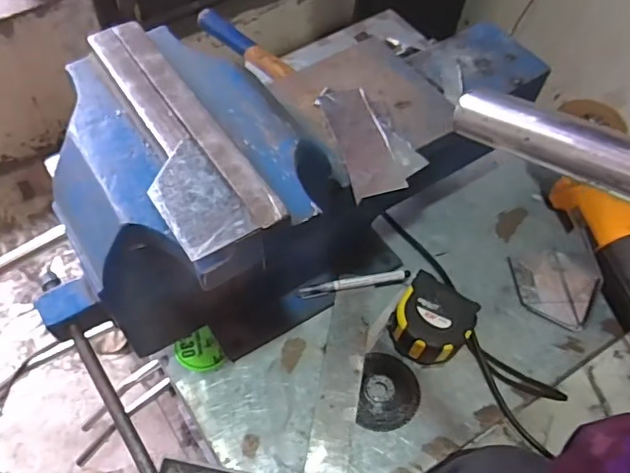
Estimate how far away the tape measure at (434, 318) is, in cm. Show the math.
Edges: (454, 289), (409, 360)
True size ~ 9.4 cm
Size in pixels = sqrt((454 - 409)**2 + (360 - 289)**2) = 84 px
Focal length ~ 540 px
Distance from the camera = focal length * true size / size in pixels = 540 * 9.4 / 84 = 60.4 cm
